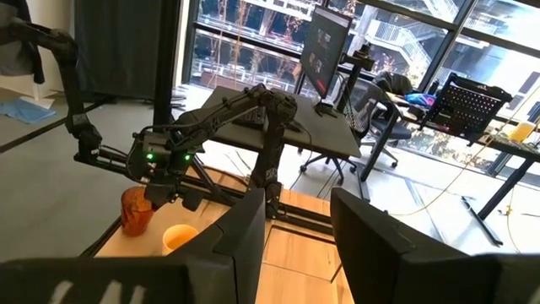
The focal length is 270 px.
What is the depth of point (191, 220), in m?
0.839
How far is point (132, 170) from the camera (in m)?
0.634
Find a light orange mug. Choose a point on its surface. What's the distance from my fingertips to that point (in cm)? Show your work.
Where the fingertips would meet: at (301, 198), depth ≈ 10.9 cm
Light orange mug: at (179, 233), depth ≈ 68.2 cm
Ahead = object depth - fingertip depth = 68.2 - 10.9 = 57.3 cm
Right of the fingertips ≈ -25.3 cm
Down from the fingertips ≈ 18.7 cm
Straight-line distance = √(ahead² + right² + down²) = √(57.3² + (-25.3)² + 18.7²) = 65.4 cm
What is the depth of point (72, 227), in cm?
165.1
